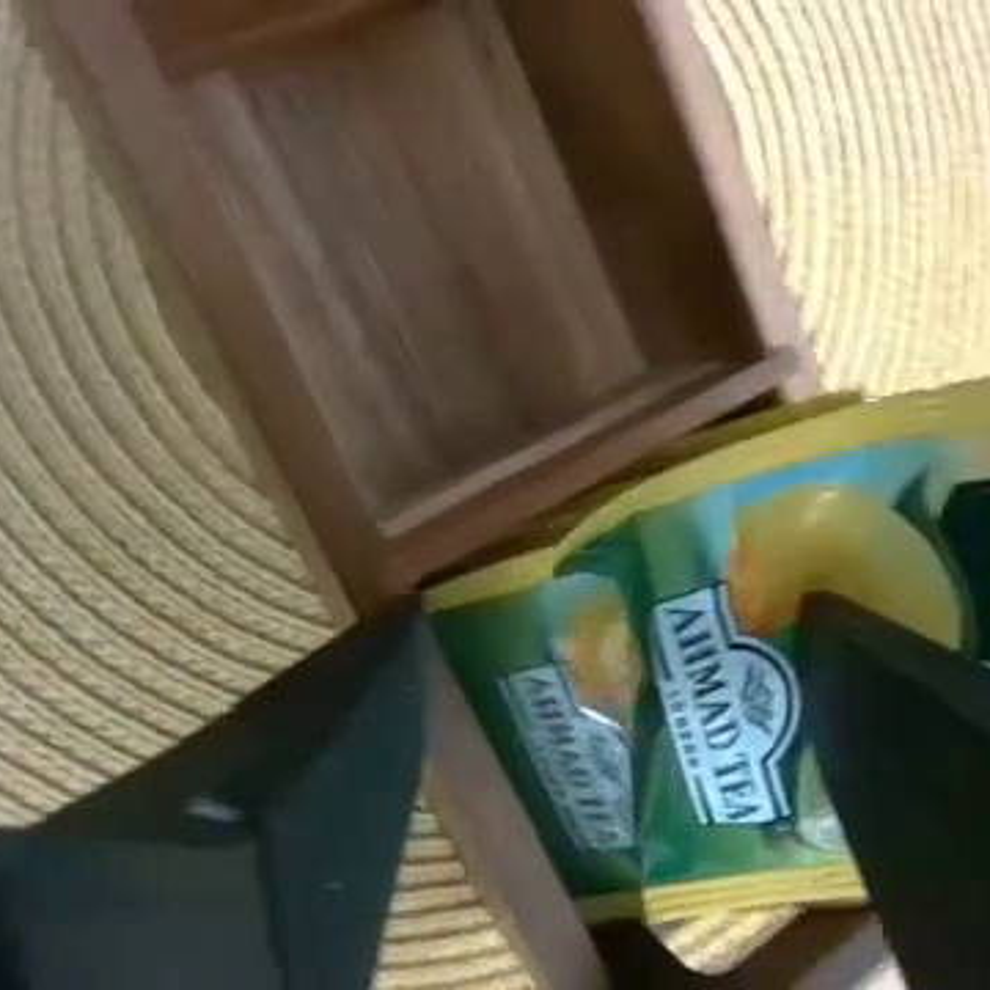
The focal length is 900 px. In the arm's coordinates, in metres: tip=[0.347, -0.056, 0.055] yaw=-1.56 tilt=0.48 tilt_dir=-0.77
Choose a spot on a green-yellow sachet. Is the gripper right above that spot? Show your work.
Green-yellow sachet: pixel (897, 551)
Where the gripper would land: (638, 647)
Gap right in the picture: about 0.021 m
Gap up in the picture: about 0.013 m
Picture right, in the arm's axes = (cos(yaw), sin(yaw)) = (cos(-1.56), sin(-1.56)) = (0.011, -1.000)
Picture up, in the arm's axes = (-sin(yaw), cos(yaw)) = (1.000, 0.011)
Move = gap right * picture right + gap up * picture up = 0.021 * (0.011, -1.000) + 0.013 * (1.000, 0.011) = (0.013, -0.021) m
Goal = tip + move = (0.347, -0.056) + (0.013, -0.021) = (0.360, -0.077) m
Length of the move = sqrt(0.013^2 + (-0.021)^2) = 0.025 m
Lined up (within 0.02 m)? 0.025 >= 0.02, so no
